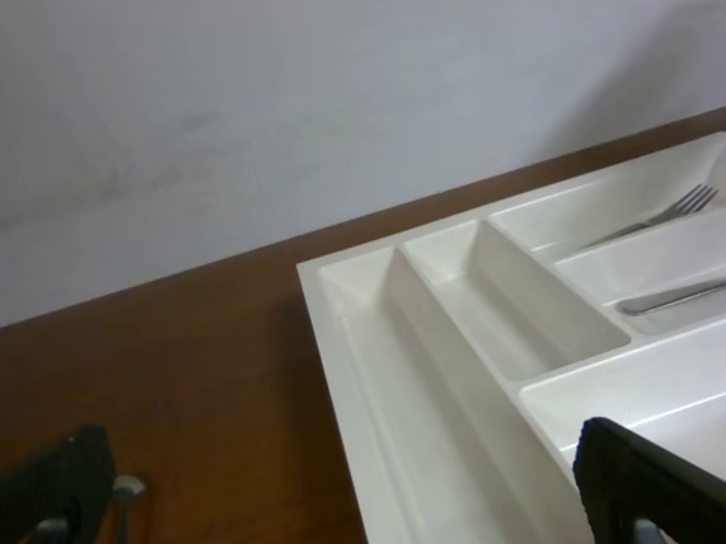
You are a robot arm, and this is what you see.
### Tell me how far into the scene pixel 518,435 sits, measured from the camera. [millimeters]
250 millimeters.

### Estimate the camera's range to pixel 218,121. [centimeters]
54.1 centimeters.

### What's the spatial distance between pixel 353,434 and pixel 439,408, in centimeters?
9.3 centimeters.

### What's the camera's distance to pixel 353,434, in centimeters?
25.5 centimeters.

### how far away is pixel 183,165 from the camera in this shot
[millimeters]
552 millimeters.

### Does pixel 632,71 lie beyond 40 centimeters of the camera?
Yes.

